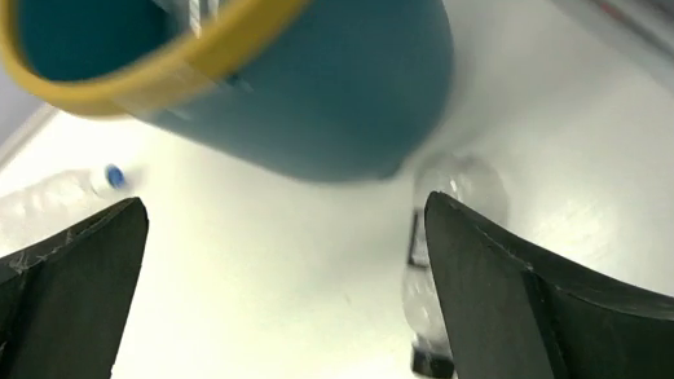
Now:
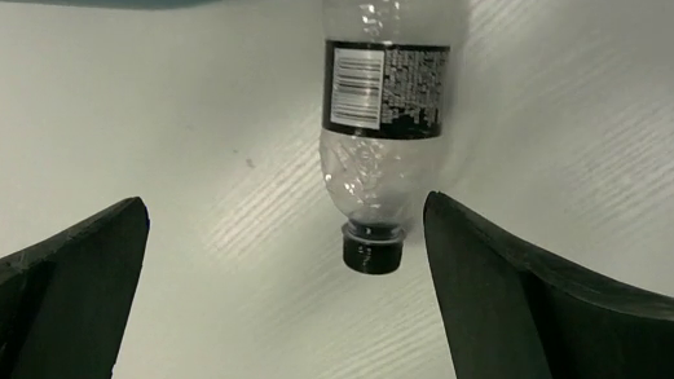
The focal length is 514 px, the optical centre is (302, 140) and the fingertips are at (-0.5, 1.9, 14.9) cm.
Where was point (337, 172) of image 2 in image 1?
[412, 299]
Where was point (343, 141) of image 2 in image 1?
[419, 277]
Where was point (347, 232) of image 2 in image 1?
[414, 344]
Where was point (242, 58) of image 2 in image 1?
[354, 226]
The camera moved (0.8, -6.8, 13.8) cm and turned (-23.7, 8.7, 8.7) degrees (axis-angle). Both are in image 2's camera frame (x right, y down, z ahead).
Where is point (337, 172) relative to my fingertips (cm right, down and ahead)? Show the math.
Same point in image 1: (412, 299)
Lens distortion: small
Corrected for the turn = (412, 299) rotated by (23.7, -8.7, -8.7) degrees = (335, 69)
Parallax in y = 69 − 172 = -103 px
Pixels from centre = 69 − 140 = -71 px
Depth = (focal length × move down − pixels from centre × move ahead) / parallax = (514 × (-6.8) − (-71) × 13.8) / (-103) = (-3495.2 − (-979.8)) / (-103) = -2515.4 / (-103) = 24.4 cm
Right of the camera = (x − centre x) × depth / focal length = (337 − 302) × 24.4 / 514 = 1.7 cm
Down from the camera = (y − centre y) × depth / focal length = (172 − 140) × 24.4 / 514 = 1.5 cm
From the fingertips = (right, down, depth) − fingertips = (1.7, 1.5, 24.4) − (-0.5, 1.9, 14.9) = (2.2, -0.4, 9.5) cm
Would closing now pinch that exact spot? no
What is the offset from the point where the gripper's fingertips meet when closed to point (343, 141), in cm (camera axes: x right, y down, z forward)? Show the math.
Same point in image 1: (419, 277)
Lens distortion: small
Corrected for the turn = (419, 277) rotated by (23.7, -8.7, -8.7) degrees = (340, 48)
Parallax in y = 48 − 141 = -93 px
Pixels from centre = 48 − 140 = -92 px
Depth = (focal length × move down − pixels from centre × move ahead) / parallax = (514 × (-6.8) − (-92) × 13.8) / (-93) = (-3495.2 − (-1269.6)) / (-93) = -2225.6 / (-93) = 23.9 cm
Right of the camera = (x − centre x) × depth / focal length = (343 − 302) × 23.9 / 514 = 1.9 cm
Down from the camera = (y − centre y) × depth / focal length = (141 − 140) × 23.9 / 514 = 0.0 cm
From the fingertips = (right, down, depth) − fingertips = (1.9, 0.0, 23.9) − (-0.5, 1.9, 14.9) = (2.4, -1.9, 9.0) cm
Would closing now pinch that exact spot? no
